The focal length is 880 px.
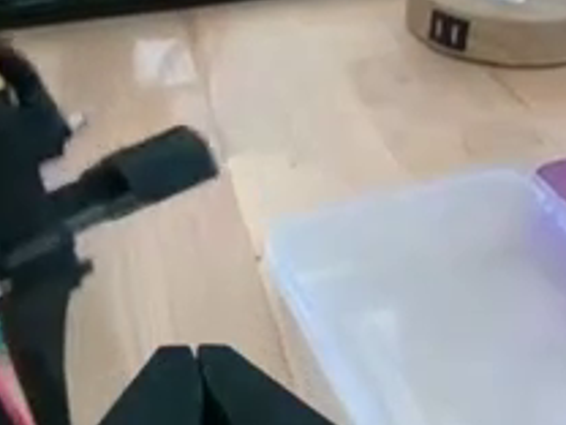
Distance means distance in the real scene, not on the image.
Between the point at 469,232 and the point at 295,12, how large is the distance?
11.14 inches

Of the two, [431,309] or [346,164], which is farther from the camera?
[346,164]

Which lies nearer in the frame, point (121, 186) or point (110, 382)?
point (121, 186)

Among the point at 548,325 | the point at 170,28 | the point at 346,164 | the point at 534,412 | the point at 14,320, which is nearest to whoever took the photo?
the point at 14,320

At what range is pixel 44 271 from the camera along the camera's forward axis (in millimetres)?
268

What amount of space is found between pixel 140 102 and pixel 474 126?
0.204 meters

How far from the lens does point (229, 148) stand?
20.73 inches

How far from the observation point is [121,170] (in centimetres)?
28.2

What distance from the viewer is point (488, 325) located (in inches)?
16.28

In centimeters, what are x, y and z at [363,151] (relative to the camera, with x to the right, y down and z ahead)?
(4.3, -3.5, 52.5)

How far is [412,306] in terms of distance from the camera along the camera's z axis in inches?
16.62

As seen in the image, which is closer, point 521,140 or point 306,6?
point 521,140

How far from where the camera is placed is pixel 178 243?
456mm

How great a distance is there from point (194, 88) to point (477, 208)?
0.217 meters

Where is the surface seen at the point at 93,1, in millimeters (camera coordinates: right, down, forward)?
(-143, -160, 658)

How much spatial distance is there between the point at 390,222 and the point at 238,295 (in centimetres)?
7.9

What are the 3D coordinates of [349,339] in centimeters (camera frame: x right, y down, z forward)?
(2.8, 5.6, 40.5)

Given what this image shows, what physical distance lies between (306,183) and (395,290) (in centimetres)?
9.6

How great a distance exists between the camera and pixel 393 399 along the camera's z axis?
37.8 centimetres

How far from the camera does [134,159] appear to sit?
0.934 feet

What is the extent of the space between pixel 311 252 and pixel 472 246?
8.1 centimetres

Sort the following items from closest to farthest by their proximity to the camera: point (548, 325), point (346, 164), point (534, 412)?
point (534, 412) < point (548, 325) < point (346, 164)

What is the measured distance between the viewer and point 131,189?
0.283 metres
